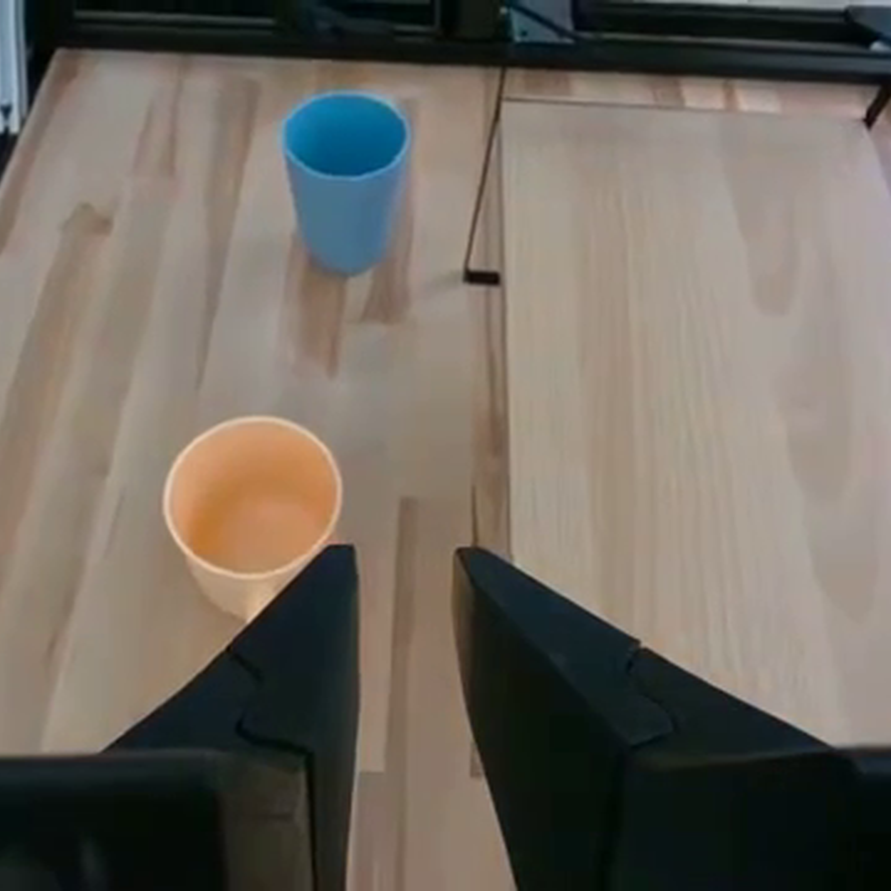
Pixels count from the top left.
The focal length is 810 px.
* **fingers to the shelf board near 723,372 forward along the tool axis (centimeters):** 24.4
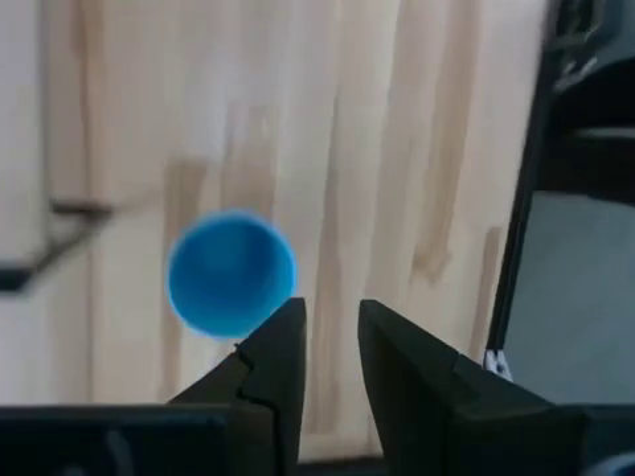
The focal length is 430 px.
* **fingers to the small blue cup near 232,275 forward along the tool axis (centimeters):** 19.2
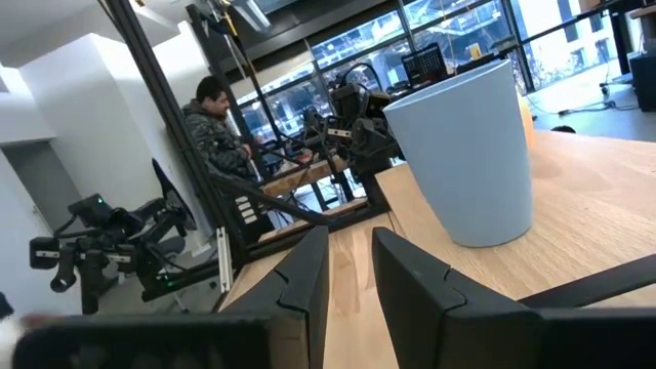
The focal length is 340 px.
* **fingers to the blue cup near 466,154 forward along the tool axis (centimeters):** 8.1
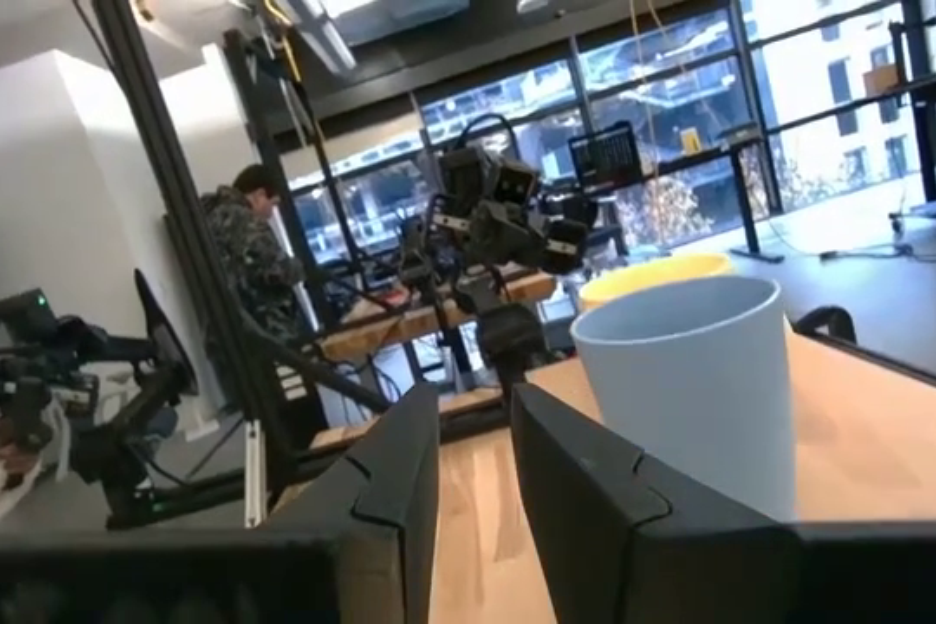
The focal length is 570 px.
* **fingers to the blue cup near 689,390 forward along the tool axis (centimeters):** 7.4
